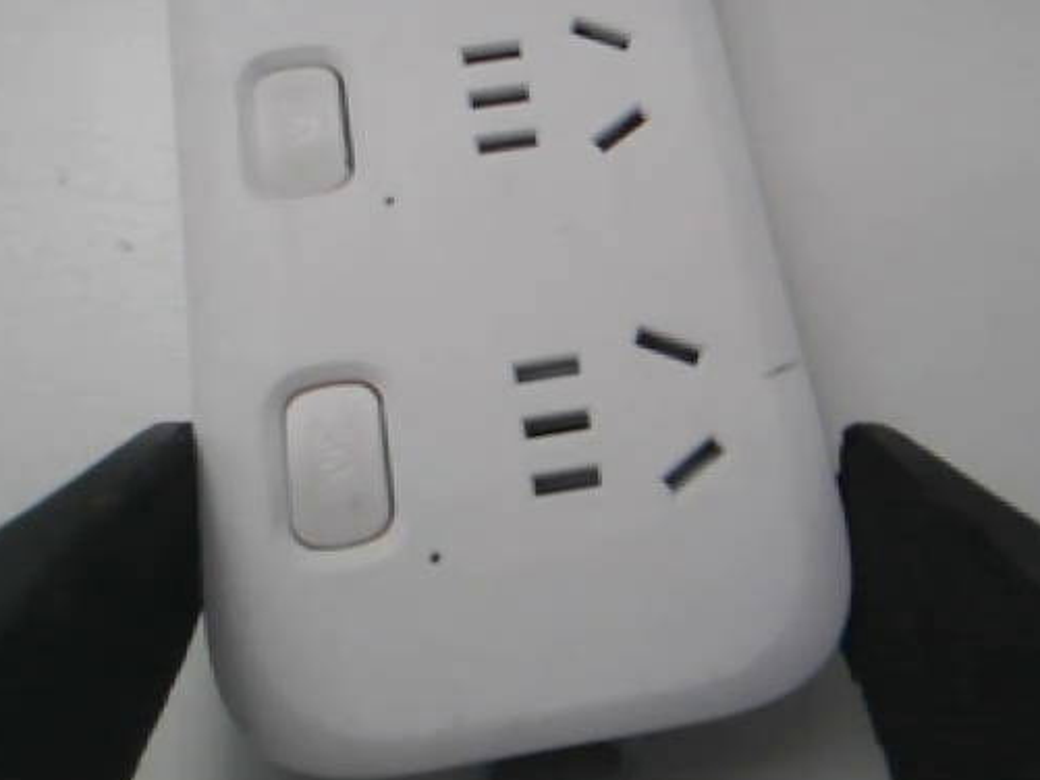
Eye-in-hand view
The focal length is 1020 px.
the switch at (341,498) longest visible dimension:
1.7 cm
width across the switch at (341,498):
1.1 cm
